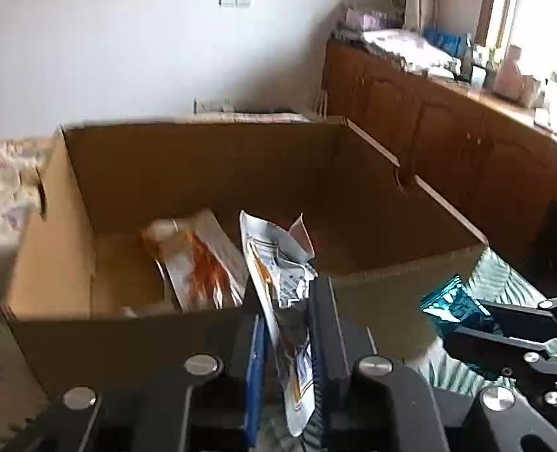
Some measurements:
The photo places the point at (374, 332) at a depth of 26.2 centimeters.
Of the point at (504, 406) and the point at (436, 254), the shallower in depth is the point at (504, 406).
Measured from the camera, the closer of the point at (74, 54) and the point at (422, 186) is the point at (422, 186).
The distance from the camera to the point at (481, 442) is 6.0 centimeters.
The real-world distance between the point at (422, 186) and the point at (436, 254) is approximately 6.0 centimeters.
